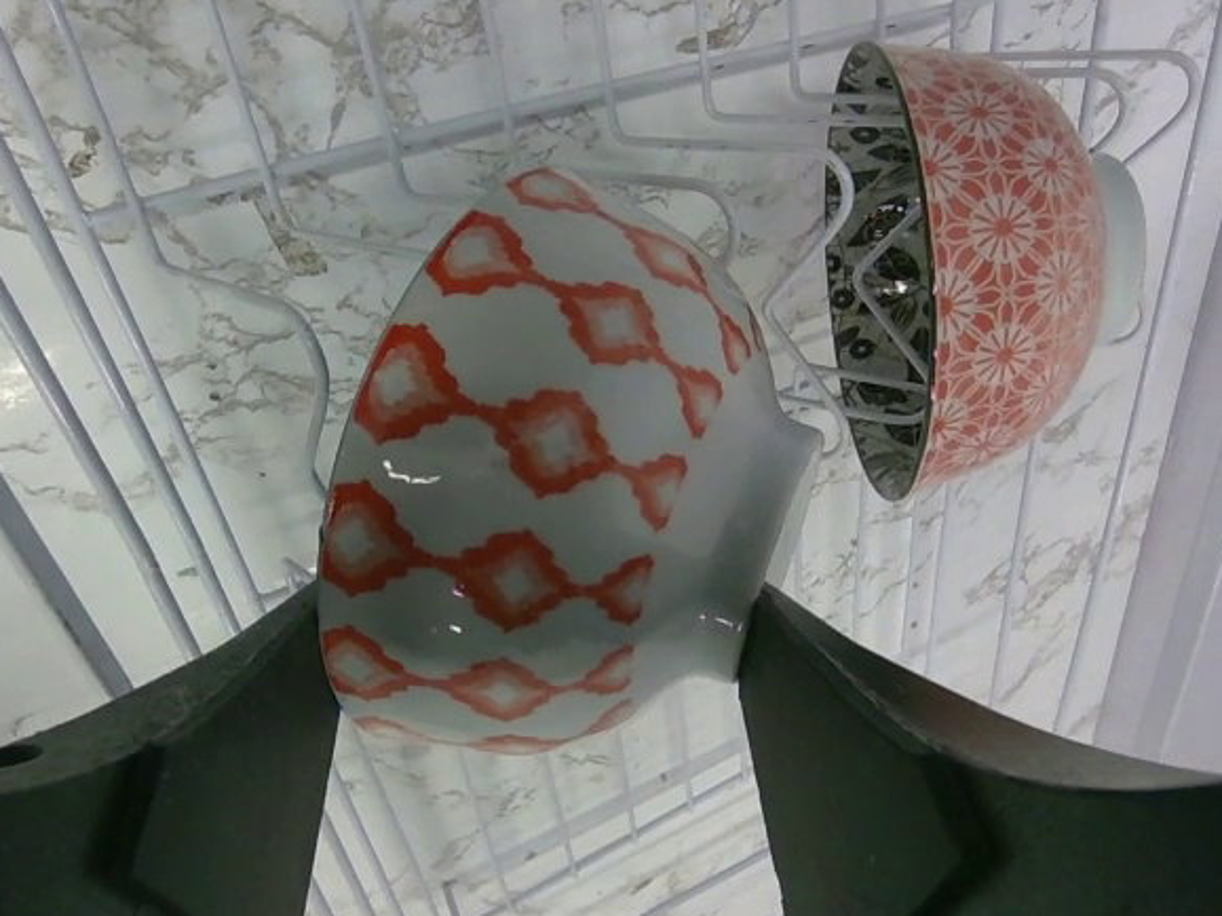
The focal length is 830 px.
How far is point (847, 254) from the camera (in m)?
0.27
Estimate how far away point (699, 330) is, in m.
0.13
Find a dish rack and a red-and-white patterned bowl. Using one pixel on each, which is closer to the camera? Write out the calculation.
Dish rack: pixel (72, 292), depth ≈ 20.7 cm
Red-and-white patterned bowl: pixel (978, 250), depth ≈ 16.4 cm
Depths: 16.4 < 20.7
Answer: red-and-white patterned bowl
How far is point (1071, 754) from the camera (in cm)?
7.3
